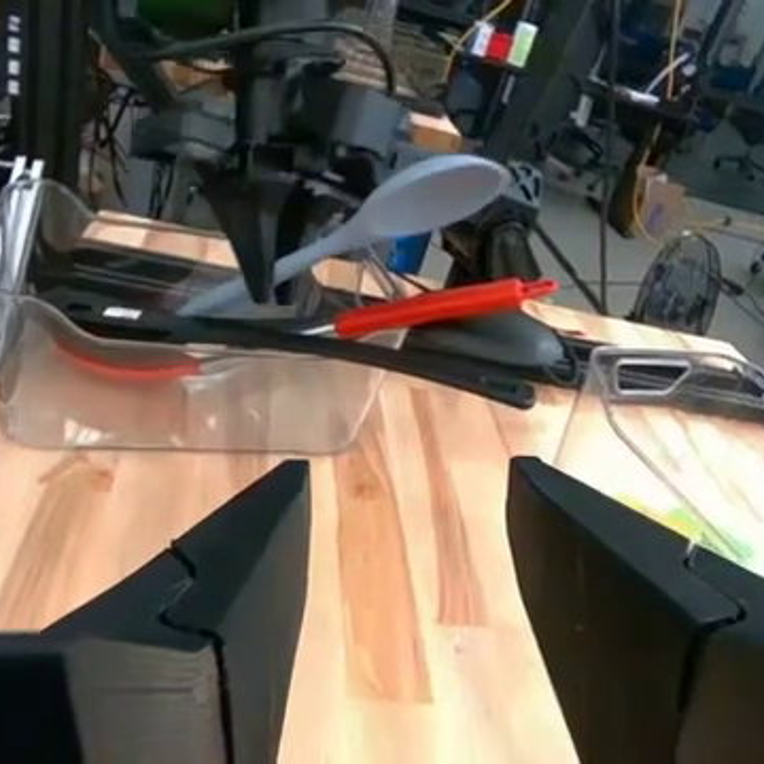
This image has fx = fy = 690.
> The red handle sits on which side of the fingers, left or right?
To center on the red handle, the arm must translate right.
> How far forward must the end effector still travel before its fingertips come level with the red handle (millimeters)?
Depth-wise, along the approach, the red handle lies in front of the fingers by 282 mm.
